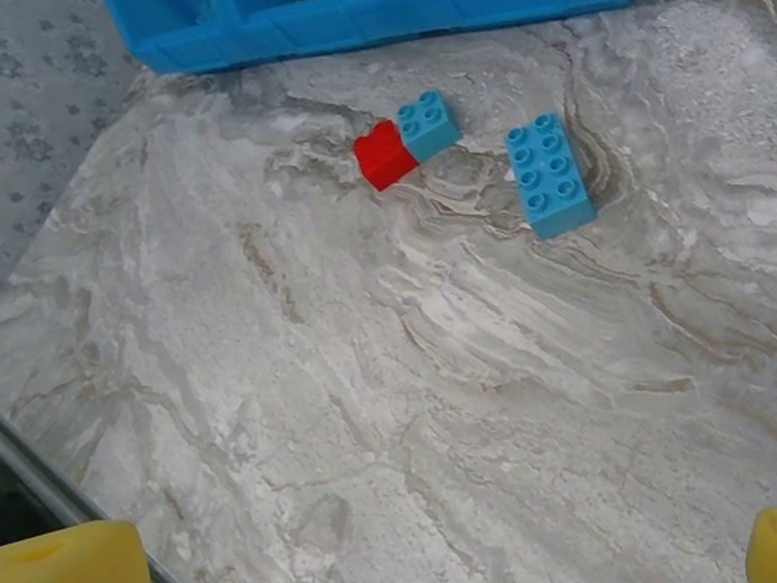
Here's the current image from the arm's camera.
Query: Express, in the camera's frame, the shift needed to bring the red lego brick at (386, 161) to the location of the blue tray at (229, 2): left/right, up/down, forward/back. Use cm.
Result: left by 12.6 cm / up by 14.0 cm / forward by 7.8 cm
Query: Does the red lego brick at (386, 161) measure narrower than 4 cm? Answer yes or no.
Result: yes
